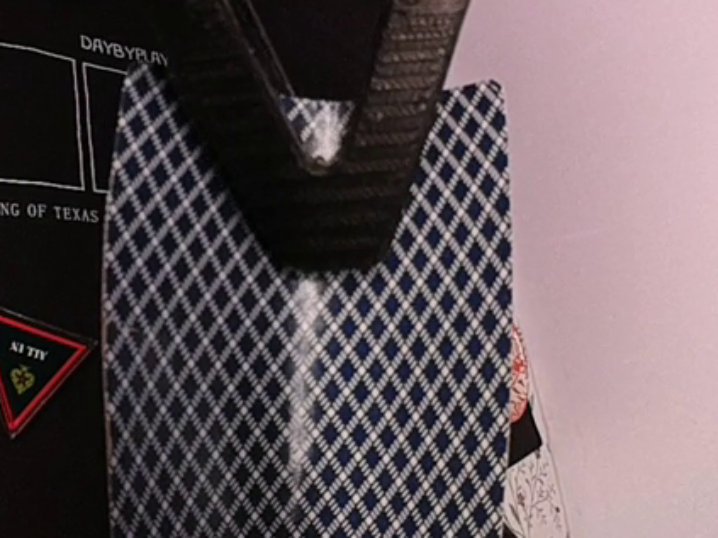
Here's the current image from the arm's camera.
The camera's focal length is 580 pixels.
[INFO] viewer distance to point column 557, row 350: 65.0 centimetres
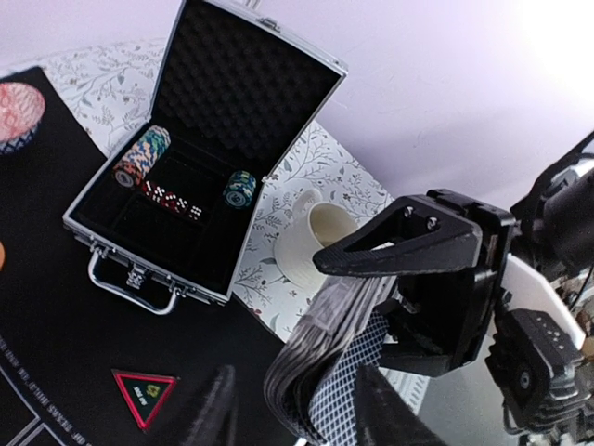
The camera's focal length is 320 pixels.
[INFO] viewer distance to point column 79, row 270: 28.2 centimetres
